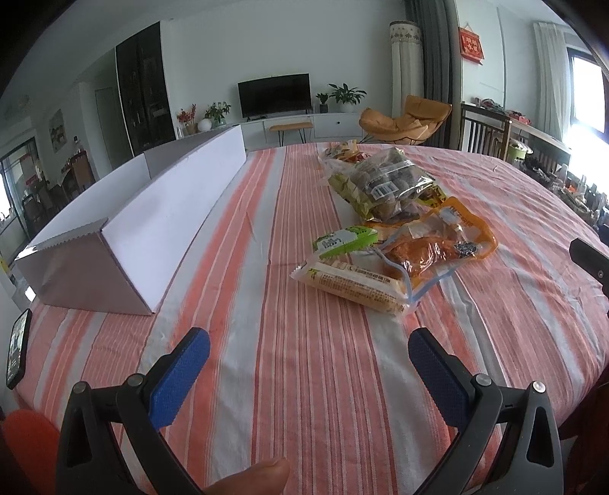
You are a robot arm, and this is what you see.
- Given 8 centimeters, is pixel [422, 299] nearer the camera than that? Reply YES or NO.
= NO
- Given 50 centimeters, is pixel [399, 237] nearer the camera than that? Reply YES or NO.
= YES
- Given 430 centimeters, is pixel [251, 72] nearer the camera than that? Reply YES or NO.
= YES
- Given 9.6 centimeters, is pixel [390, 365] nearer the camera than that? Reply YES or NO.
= NO
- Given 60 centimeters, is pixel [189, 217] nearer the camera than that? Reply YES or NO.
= YES
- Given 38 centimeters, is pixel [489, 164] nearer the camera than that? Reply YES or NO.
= NO
